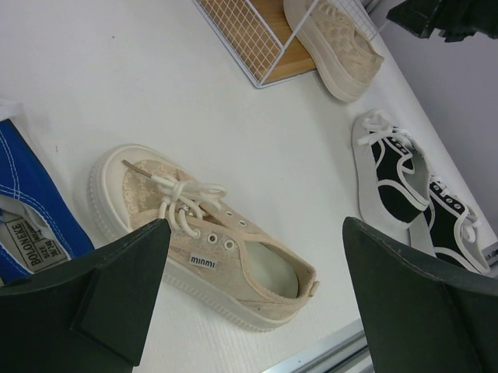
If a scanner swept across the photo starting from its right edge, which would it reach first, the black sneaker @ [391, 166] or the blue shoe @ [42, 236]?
the black sneaker
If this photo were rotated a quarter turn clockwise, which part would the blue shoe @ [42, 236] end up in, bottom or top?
top
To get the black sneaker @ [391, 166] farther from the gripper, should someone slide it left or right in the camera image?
right
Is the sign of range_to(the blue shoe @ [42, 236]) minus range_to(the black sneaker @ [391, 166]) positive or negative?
negative
